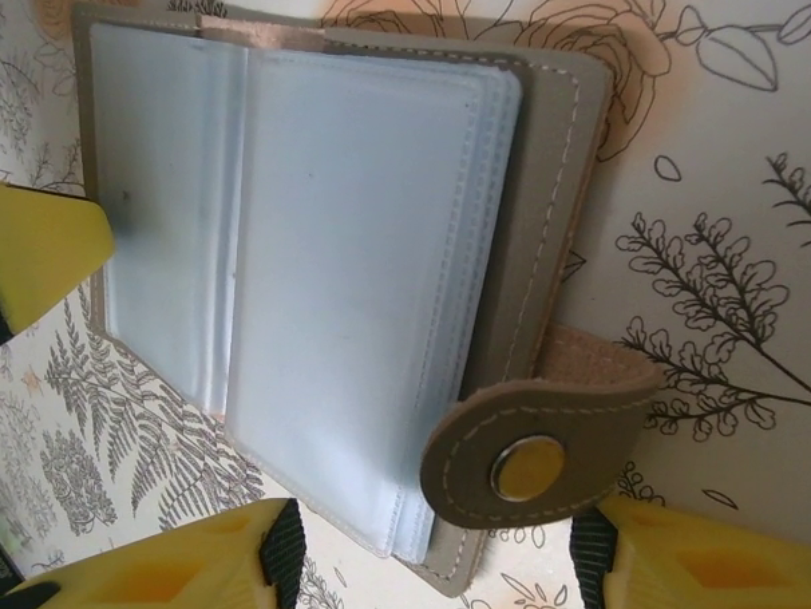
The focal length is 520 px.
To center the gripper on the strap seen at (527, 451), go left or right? Right, I think.
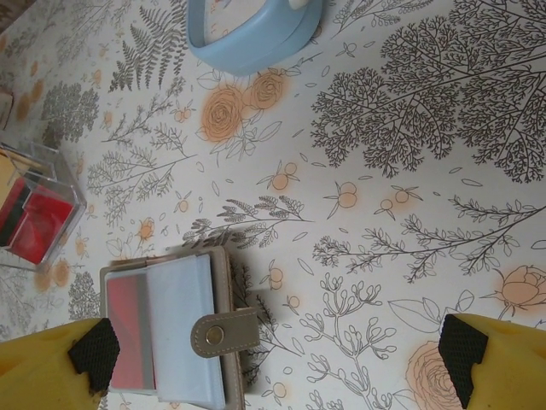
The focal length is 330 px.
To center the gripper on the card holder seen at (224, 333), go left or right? Left, I think.
